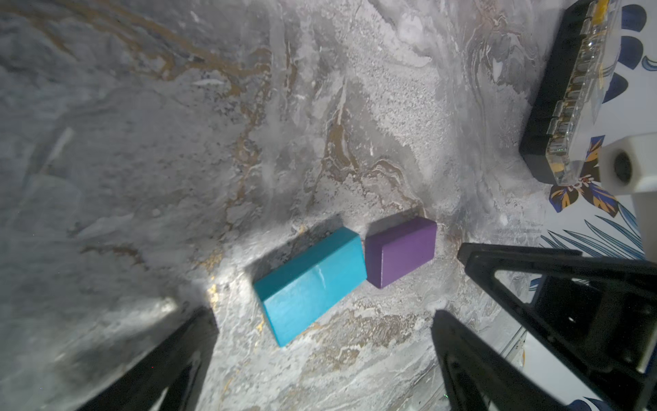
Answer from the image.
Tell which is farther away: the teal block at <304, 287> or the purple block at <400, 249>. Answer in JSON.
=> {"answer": "purple block"}
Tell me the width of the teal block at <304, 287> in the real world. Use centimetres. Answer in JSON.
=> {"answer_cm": 3.2}
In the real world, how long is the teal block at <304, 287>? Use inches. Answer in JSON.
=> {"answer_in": 2.3}
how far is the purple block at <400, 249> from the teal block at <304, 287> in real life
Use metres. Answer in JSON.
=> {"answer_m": 0.071}
